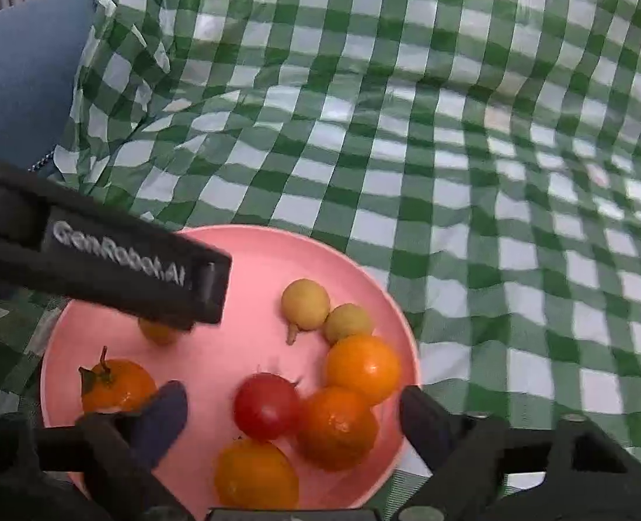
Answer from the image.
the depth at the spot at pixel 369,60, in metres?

Roughly 0.460 metres from the viewpoint.

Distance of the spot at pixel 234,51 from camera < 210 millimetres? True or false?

False.

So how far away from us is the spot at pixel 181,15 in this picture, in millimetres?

I'd say 431 millimetres.

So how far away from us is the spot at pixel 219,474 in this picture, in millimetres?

Somewhere near 169 millimetres.

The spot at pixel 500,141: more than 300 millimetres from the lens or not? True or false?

True.

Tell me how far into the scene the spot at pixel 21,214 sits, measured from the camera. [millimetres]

That's 77 millimetres.

